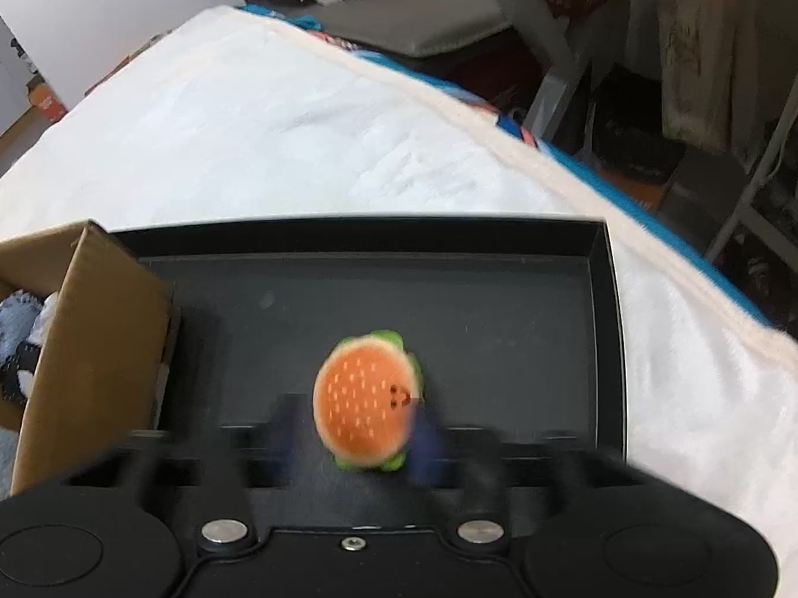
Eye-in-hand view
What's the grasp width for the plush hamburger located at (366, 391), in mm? The breadth of the plush hamburger located at (366, 391) is about 31 millimetres.
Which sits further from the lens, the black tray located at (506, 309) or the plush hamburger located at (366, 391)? Between the plush hamburger located at (366, 391) and the black tray located at (506, 309), the object deeper in the scene is the black tray.
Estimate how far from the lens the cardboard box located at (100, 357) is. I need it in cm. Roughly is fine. The cardboard box located at (100, 357) appears at a camera distance of 19 centimetres.
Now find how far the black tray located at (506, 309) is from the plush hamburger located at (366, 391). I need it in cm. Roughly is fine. The estimated distance from the black tray located at (506, 309) to the plush hamburger located at (366, 391) is 12 centimetres.
